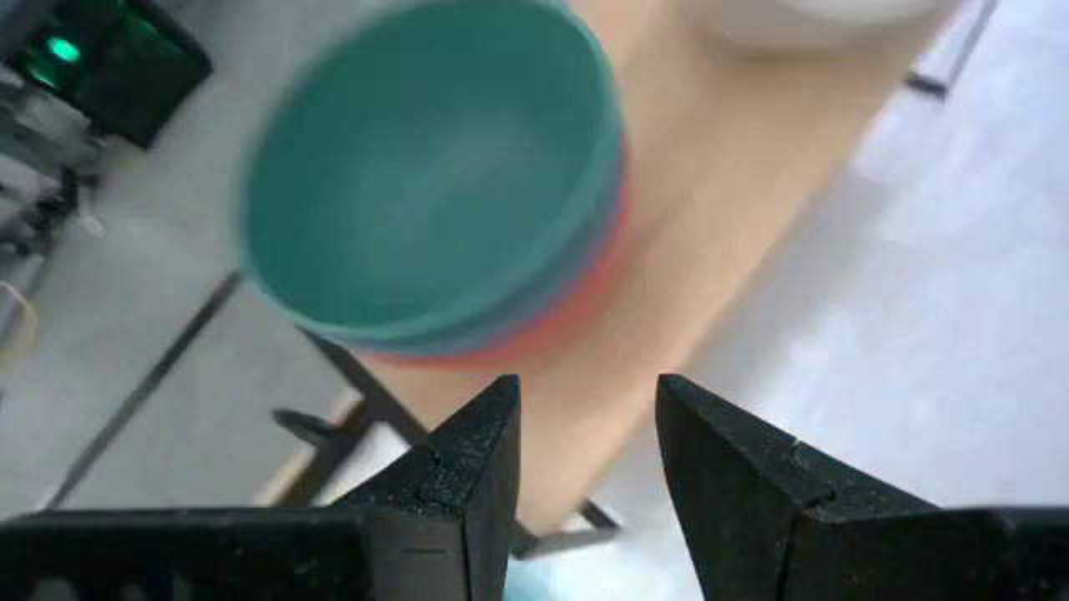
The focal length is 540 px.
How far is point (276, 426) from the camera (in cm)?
142.3
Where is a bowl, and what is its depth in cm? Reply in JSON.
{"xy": [436, 166], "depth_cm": 24.8}
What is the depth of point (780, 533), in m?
0.062
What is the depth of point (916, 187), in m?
0.398
